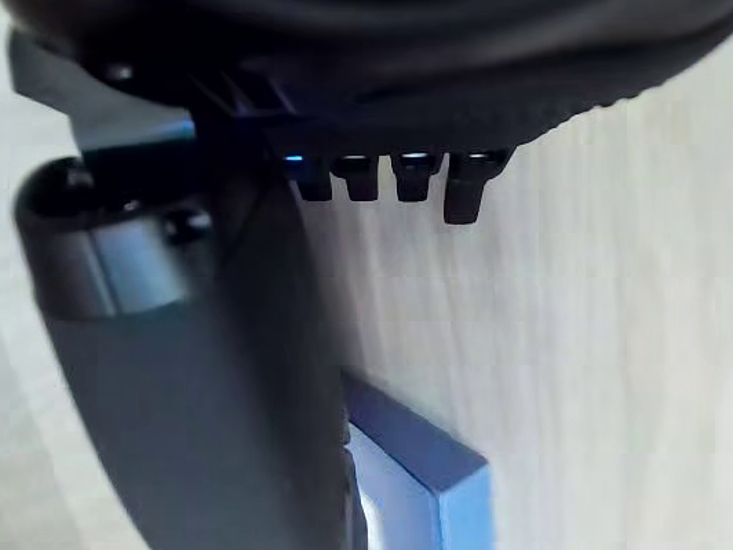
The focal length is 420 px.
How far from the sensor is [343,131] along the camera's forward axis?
0.07 metres

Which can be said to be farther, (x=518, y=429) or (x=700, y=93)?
(x=518, y=429)

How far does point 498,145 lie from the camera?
78 mm

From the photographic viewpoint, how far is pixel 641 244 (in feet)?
0.49

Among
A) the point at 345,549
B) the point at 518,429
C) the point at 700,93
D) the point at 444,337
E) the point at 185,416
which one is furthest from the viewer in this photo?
the point at 444,337

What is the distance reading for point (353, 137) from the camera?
7.1 centimetres

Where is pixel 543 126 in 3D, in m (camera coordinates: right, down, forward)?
(0.030, -0.025, 0.069)

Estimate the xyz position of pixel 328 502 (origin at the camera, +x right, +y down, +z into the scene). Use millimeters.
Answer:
(-8, 45, 85)

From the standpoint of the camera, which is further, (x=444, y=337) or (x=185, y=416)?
(x=444, y=337)

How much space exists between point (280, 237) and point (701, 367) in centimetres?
15.5

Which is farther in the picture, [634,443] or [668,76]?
[634,443]

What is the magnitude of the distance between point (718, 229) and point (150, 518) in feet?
0.54

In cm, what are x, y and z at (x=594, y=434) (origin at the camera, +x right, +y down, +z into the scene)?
(10.2, 7.1, 18.7)

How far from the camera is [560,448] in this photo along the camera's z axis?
206 mm

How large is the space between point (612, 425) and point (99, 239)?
200mm

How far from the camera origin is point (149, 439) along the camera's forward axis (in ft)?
0.20

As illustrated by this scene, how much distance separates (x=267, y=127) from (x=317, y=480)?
64mm

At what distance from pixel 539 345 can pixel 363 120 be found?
6.67 inches

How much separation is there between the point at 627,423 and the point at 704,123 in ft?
0.39

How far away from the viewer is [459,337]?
24.3 cm

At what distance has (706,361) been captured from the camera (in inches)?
5.56

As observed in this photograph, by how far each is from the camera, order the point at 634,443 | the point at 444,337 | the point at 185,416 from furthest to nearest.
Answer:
the point at 444,337 → the point at 634,443 → the point at 185,416

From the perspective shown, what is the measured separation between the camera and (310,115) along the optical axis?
0.06 meters
